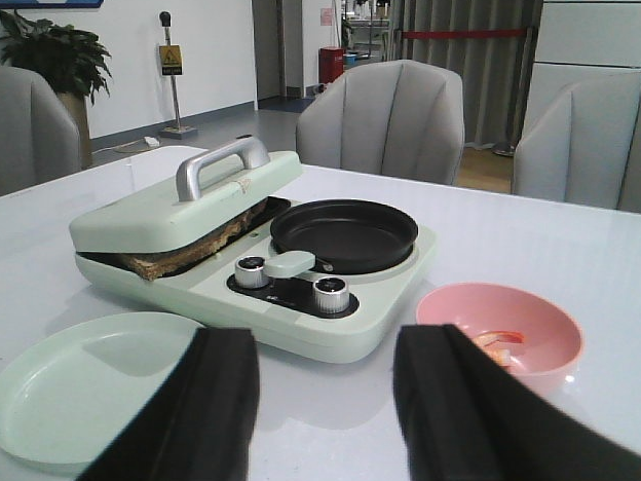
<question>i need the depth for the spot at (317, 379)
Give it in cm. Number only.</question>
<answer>45.0</answer>
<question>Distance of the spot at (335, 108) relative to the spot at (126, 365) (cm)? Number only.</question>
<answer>110.4</answer>
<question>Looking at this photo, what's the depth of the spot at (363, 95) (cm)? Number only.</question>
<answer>142.4</answer>
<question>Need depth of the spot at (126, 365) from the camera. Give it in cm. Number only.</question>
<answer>46.4</answer>
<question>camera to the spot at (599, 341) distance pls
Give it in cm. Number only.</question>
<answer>50.1</answer>
